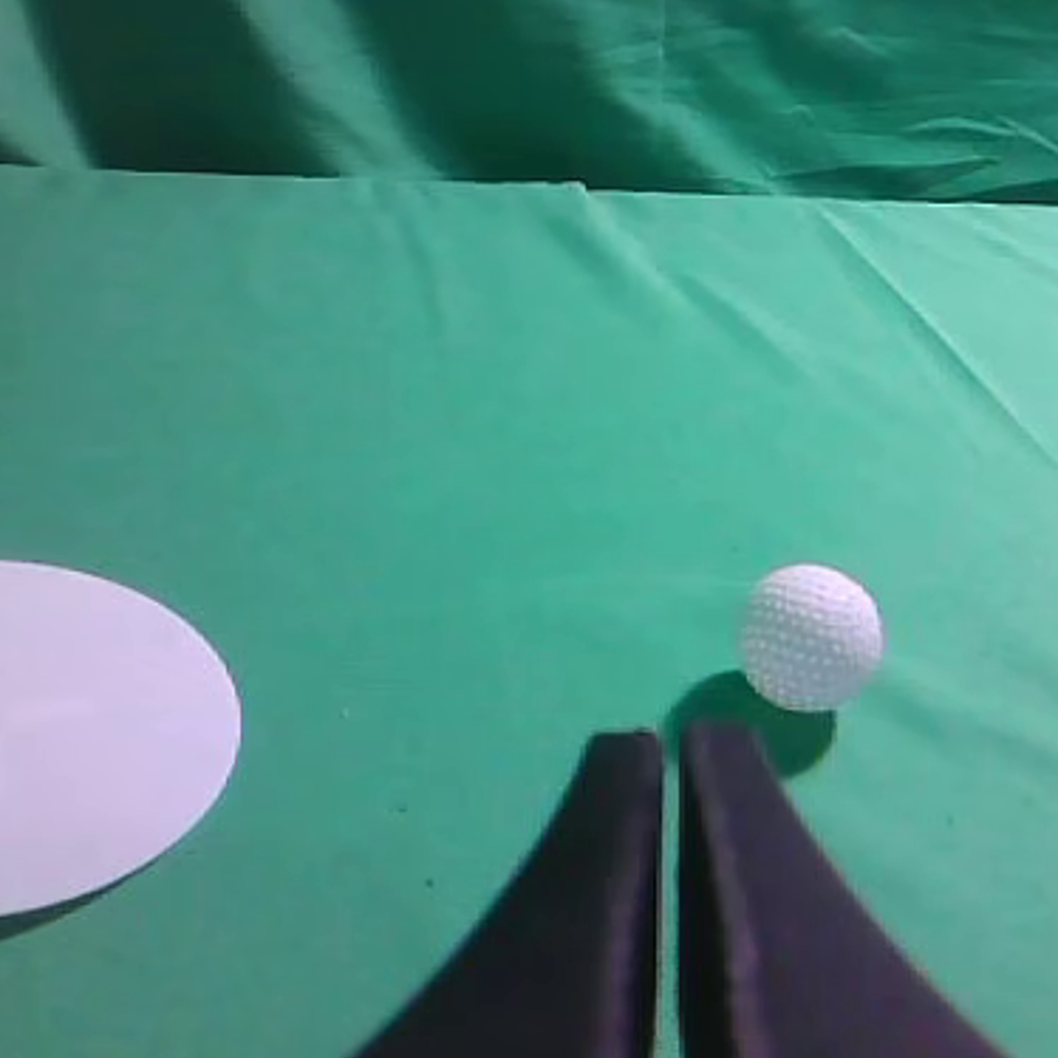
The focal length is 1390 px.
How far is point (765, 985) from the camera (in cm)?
7.9
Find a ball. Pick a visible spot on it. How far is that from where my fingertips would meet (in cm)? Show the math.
Where the fingertips would meet: at (684, 830), depth ≈ 12.0 cm
Ball: at (810, 643), depth ≈ 36.8 cm
Forward = object depth - fingertip depth = 36.8 - 12.0 = 24.8 cm
Right of the fingertips ≈ 3.8 cm
Down from the fingertips ≈ 1.6 cm
Straight-line distance = √(forward² + right² + down²) = √(24.8² + 3.8² + 1.6²) = 25.1 cm
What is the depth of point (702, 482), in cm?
49.3
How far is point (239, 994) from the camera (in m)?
0.288
